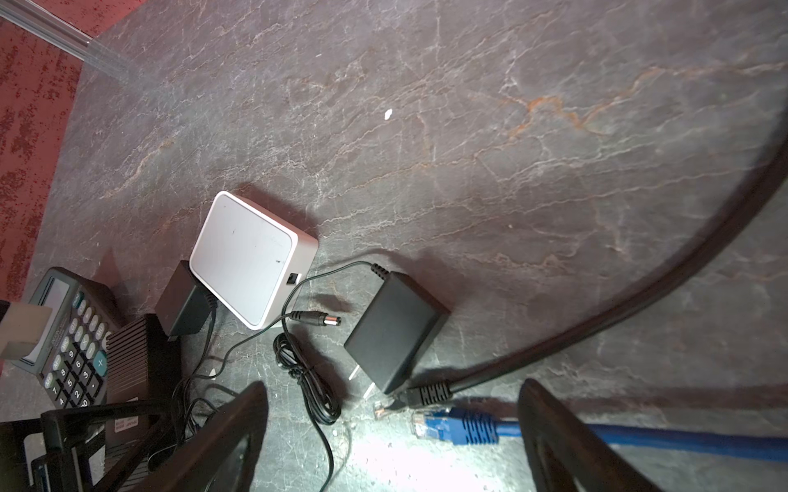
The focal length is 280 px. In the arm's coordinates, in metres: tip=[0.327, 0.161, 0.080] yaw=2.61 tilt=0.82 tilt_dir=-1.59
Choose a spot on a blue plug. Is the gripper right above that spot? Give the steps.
Blue plug: at (447, 427)
Going straight down, the gripper lands at: (443, 361)
Error right in the image ≈ 0.004 m
Error up in the image ≈ -0.028 m
Image right, in the arm's axes = (cos(yaw), sin(yaw)) = (cos(2.61), sin(2.61)) = (-0.862, 0.507)
Image up, in the arm's axes = (-sin(yaw), cos(yaw)) = (-0.507, -0.862)
Move = error right × image right + error up × image up = 0.004 × (-0.862, 0.507) + (-0.028) × (-0.507, -0.862) = (0.011, 0.026) m
Goal = tip + move = (0.327, 0.161) + (0.011, 0.026) = (0.338, 0.187) m
Length of the move = √(0.011² + 0.026²) = 0.028 m
Lined up (within 0.02 m)? 0.028 ≥ 0.02, so no
